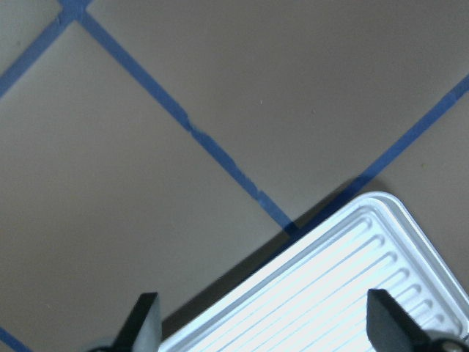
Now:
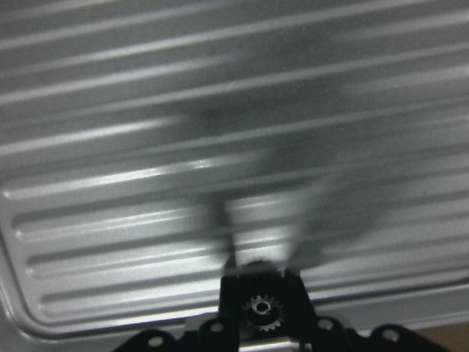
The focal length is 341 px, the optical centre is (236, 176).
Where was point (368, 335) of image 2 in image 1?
on the gripper
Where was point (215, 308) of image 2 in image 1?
out of view
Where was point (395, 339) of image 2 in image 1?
on the gripper
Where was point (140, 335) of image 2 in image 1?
on the gripper
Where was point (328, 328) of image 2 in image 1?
on the gripper
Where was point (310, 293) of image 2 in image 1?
out of view
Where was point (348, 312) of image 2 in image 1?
out of view
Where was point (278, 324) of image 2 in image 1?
on the gripper
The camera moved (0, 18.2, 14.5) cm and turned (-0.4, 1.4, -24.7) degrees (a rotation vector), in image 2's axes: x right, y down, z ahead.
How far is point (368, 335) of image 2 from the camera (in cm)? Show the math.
Same point in image 1: it moves with the camera, so can't triangulate
Estimated depth ≈ 10.3 cm
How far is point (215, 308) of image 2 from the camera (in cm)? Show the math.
Same point in image 1: out of view, so can't triangulate
Estimated depth ≈ 17.9 cm
